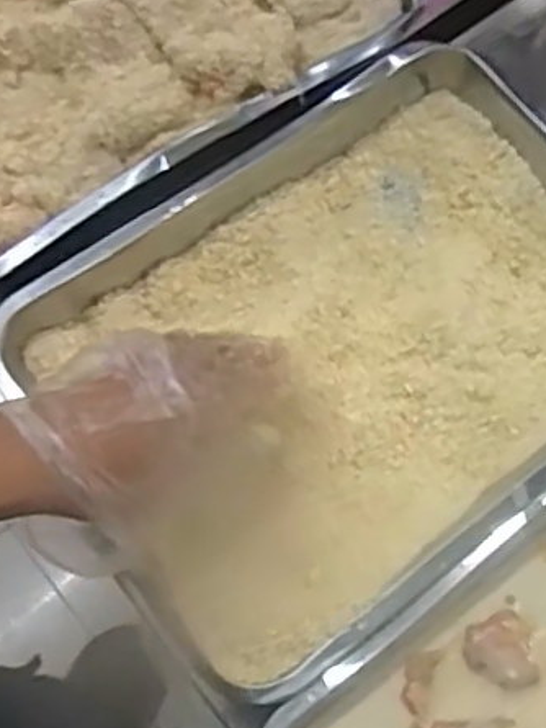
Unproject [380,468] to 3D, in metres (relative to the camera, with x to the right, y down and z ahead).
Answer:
(0.066, 0.065, 0.555)

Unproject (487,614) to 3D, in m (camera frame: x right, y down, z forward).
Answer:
(0.127, 0.147, 0.524)

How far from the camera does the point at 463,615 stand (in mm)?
524

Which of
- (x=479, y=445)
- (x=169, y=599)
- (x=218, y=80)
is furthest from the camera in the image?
(x=218, y=80)

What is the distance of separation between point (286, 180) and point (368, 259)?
0.076 metres

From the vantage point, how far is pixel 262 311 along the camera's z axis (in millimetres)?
597

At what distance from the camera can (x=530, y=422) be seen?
55.0cm

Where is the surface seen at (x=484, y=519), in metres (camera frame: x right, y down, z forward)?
(0.120, 0.088, 0.507)

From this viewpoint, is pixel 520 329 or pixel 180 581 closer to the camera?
pixel 180 581

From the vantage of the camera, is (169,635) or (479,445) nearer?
(169,635)

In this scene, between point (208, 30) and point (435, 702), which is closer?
point (435, 702)

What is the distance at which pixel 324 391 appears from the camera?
1.857 ft

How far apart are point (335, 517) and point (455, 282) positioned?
0.175 m

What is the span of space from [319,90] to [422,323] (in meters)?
0.168

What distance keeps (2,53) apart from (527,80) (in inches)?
16.14

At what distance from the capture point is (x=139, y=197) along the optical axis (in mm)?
583

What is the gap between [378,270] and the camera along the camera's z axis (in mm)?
617

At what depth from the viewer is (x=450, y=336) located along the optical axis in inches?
22.52

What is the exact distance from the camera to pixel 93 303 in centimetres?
59.6

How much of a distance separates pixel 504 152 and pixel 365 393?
20.1cm

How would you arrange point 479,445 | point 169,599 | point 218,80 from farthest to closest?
1. point 218,80
2. point 479,445
3. point 169,599

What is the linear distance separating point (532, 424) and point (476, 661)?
14.5 cm

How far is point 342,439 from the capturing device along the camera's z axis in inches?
21.85
